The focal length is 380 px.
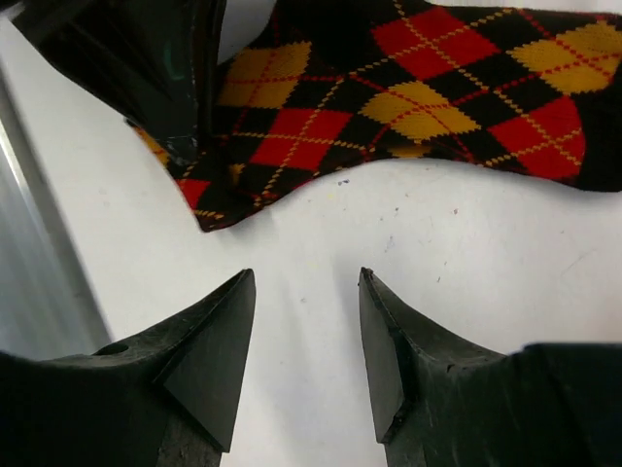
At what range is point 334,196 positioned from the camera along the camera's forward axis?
217mm

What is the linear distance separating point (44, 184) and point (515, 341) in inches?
12.04

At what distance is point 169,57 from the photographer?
15.5 centimetres

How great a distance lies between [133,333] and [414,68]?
0.238m

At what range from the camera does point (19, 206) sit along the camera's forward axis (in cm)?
24.8

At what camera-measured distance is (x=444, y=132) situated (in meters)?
0.193

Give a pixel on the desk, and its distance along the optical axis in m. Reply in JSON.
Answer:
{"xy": [389, 243], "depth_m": 0.218}

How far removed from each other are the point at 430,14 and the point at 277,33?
0.076 meters

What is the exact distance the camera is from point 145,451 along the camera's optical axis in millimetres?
66

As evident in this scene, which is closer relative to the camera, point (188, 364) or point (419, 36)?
point (188, 364)

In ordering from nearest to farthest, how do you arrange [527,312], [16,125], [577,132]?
[577,132] < [527,312] < [16,125]

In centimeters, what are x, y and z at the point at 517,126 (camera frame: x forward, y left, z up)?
(18.7, -9.8, 5.2)

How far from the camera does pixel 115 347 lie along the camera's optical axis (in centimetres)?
7.9

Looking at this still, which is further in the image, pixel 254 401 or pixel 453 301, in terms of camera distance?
pixel 254 401

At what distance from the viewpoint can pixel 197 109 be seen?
17.3 cm

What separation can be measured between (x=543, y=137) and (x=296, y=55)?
130 millimetres

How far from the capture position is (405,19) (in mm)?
184

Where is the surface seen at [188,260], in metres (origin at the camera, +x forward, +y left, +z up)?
(0.239, 0.082, -0.018)
